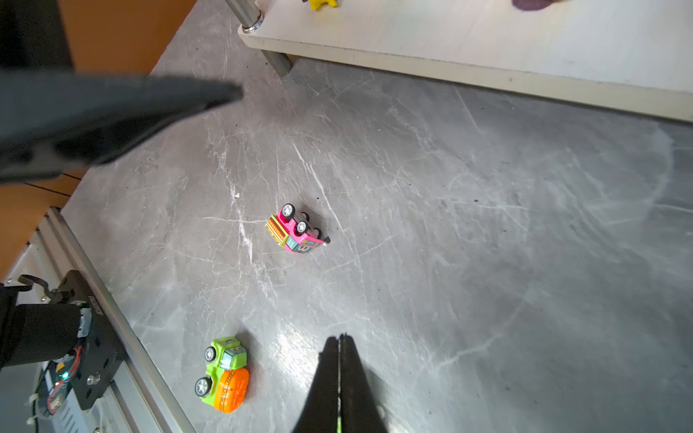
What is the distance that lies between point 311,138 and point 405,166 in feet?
0.382

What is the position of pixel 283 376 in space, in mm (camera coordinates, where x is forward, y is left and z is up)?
(212, 48, -137)

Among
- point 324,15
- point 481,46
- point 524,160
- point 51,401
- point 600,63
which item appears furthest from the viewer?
point 51,401

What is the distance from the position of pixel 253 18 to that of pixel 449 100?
0.746 ft

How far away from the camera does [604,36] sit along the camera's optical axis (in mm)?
135

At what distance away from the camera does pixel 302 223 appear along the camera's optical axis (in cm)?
21.9

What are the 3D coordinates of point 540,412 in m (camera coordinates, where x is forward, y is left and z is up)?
(0.147, -0.123, -0.115)

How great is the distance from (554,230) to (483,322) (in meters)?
0.079

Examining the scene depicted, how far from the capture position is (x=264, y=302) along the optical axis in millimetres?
242

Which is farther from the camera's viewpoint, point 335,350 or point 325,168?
point 325,168

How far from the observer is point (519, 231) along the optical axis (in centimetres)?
17.9

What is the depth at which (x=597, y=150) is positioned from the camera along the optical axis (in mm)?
176

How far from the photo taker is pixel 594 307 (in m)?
0.152

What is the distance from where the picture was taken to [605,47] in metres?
0.134

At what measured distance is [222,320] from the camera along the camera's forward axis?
0.833ft

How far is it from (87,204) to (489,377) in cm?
62.6

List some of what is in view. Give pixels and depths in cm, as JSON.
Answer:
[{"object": "pink car", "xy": [296, 230], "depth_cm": 22.2}, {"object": "green-and-orange car", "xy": [223, 374], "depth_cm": 20.9}]

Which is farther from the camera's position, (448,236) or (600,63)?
(448,236)
